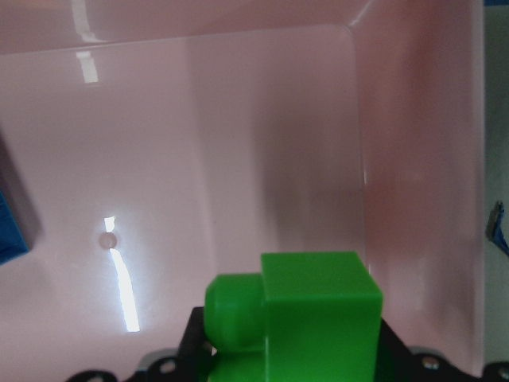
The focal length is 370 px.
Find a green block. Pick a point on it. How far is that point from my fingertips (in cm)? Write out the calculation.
Where the fingertips would meet: at (283, 324), depth ≈ 16.0 cm
Green block: at (305, 316), depth ≈ 11.9 cm
Ahead = object depth − fingertip depth = 11.9 − 16.0 = -4.1 cm
Right of the fingertips ≈ 0.4 cm
Down from the fingertips ≈ -1.7 cm
Distance = √(ahead² + right² + down²) = √((-4.1)² + 0.4² + (-1.7)²) = 4.5 cm
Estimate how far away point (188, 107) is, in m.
0.215
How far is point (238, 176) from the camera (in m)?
0.221
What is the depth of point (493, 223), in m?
0.229
